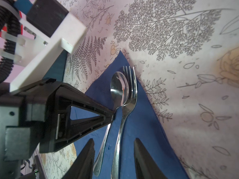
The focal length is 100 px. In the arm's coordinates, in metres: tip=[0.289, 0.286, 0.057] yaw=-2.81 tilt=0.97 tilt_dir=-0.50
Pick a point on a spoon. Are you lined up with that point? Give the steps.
Spoon: pixel (119, 88)
Where the gripper would land if it went straight down: (135, 136)
Gap right in the picture ≈ -0.016 m
Gap up in the picture ≈ 0.056 m
Picture right, in the arm's axes = (cos(yaw), sin(yaw)) = (cos(-2.81), sin(-2.81)) = (-0.946, -0.326)
Picture up, in the arm's axes = (-sin(yaw), cos(yaw)) = (0.326, -0.946)
Move = gap right × picture right + gap up × picture up = -0.016 × (-0.946, -0.326) + 0.056 × (0.326, -0.946) = (0.033, -0.048) m
New position = tip + move = (0.289, 0.286) + (0.033, -0.048) = (0.322, 0.238) m
Length of the move = √(0.033² + (-0.048)²) = 0.058 m
Lined up (within 0.02 m)? 0.058 ≥ 0.02, so no
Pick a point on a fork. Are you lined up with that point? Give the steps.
Fork: pixel (133, 86)
Where the gripper would land if it went straight down: (135, 136)
Gap right in the picture ≈ 0.002 m
Gap up in the picture ≈ 0.056 m
Picture right, in the arm's axes = (cos(yaw), sin(yaw)) = (cos(-2.81), sin(-2.81)) = (-0.946, -0.326)
Picture up, in the arm's axes = (-sin(yaw), cos(yaw)) = (0.326, -0.946)
Move = gap right × picture right + gap up × picture up = 0.002 × (-0.946, -0.326) + 0.056 × (0.326, -0.946) = (0.016, -0.054) m
New position = tip + move = (0.289, 0.286) + (0.016, -0.054) = (0.305, 0.232) m
Length of the move = √(0.016² + (-0.054)²) = 0.056 m
Lined up (within 0.02 m)? 0.056 ≥ 0.02, so no
